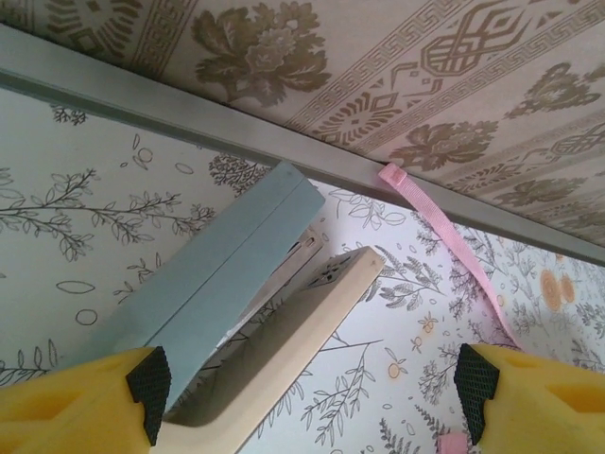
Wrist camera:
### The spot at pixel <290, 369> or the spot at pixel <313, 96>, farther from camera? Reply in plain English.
Looking at the spot at pixel <290, 369> and the spot at pixel <313, 96>, the one further back is the spot at pixel <313, 96>.

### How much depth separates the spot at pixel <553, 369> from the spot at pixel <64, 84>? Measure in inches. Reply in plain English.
Relative to the camera, the spot at pixel <64, 84> is deeper than the spot at pixel <553, 369> by 2.8 in.

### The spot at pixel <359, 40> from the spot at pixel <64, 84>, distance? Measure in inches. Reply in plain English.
A straight line from the spot at pixel <359, 40> to the spot at pixel <64, 84> would be 4.8 in long.

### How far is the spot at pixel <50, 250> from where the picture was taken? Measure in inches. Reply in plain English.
Seen from the camera, the spot at pixel <50, 250> lies at a depth of 5.0 in.

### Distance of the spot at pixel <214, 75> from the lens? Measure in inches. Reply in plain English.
The camera sees the spot at pixel <214, 75> at a depth of 7.1 in.

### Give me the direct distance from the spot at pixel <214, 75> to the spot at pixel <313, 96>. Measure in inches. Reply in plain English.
distance from the spot at pixel <214, 75> to the spot at pixel <313, 96> is roughly 2.0 in

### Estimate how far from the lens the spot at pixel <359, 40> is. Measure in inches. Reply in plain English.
The distance between the lens and the spot at pixel <359, 40> is 6.2 in.

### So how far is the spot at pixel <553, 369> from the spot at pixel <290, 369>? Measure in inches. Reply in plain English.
In the real scene, the spot at pixel <553, 369> and the spot at pixel <290, 369> are separated by 3.1 in, point to point.

